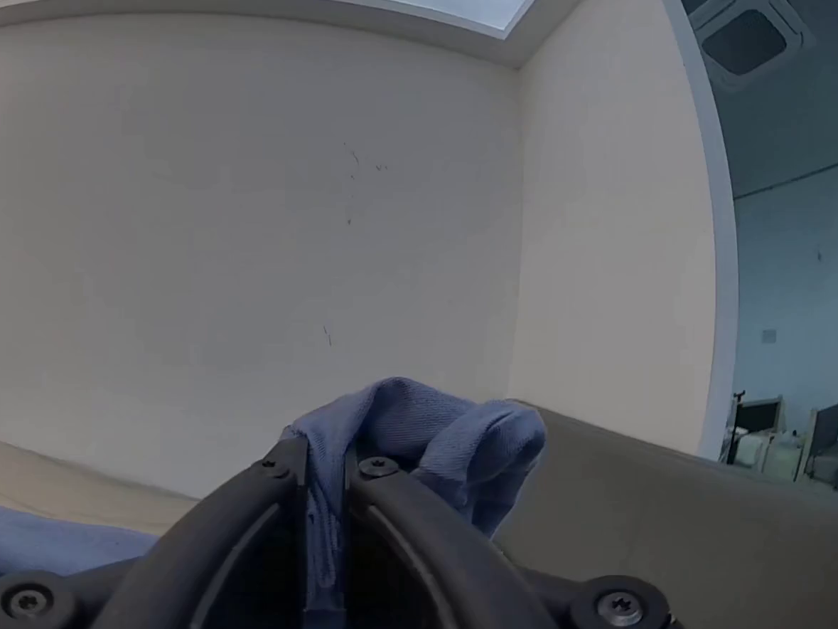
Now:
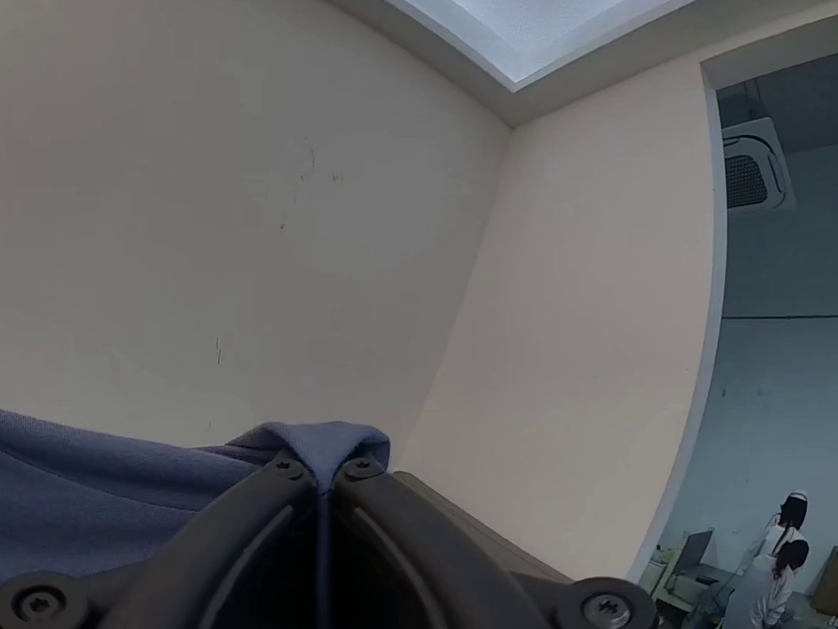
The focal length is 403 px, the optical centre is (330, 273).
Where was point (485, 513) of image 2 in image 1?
[582, 409]
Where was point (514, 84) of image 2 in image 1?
[502, 31]
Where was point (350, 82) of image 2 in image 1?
[363, 85]
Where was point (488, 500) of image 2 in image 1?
[582, 397]
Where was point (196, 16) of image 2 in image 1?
[219, 78]
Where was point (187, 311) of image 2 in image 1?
[295, 311]
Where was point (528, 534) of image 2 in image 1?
[619, 415]
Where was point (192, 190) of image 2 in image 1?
[269, 216]
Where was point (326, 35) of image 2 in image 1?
[330, 53]
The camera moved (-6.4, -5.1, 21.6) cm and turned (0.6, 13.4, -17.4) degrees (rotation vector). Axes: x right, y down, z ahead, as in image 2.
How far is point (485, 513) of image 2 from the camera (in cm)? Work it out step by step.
Match in image 1: (582, 409)
Lens distortion: too large to triangulate
Depth by eye: about 85.0 cm
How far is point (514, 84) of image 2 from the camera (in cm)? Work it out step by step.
Match in image 1: (502, 31)
Lens distortion: too large to triangulate
Depth by eye: about 130.7 cm
